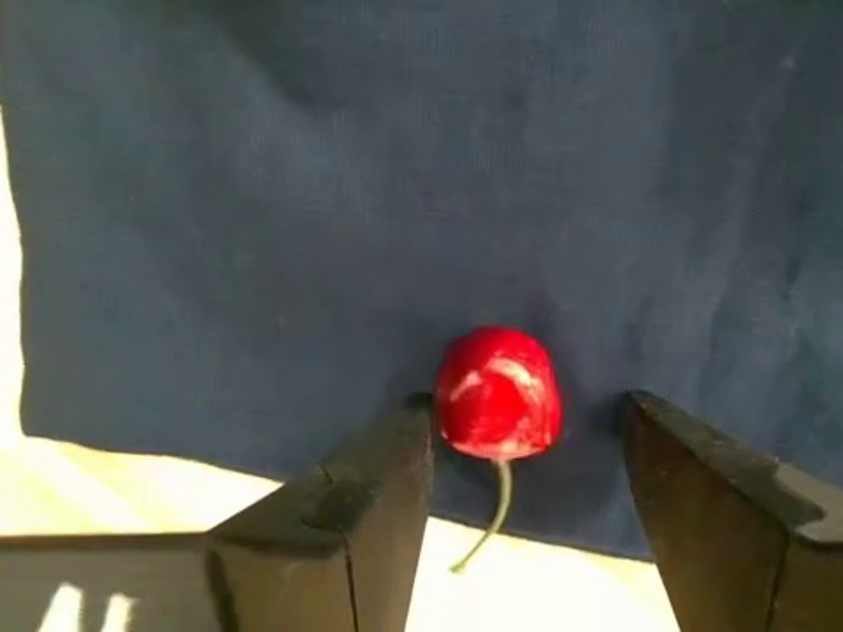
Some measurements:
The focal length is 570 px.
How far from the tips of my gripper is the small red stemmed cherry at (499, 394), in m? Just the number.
0.014
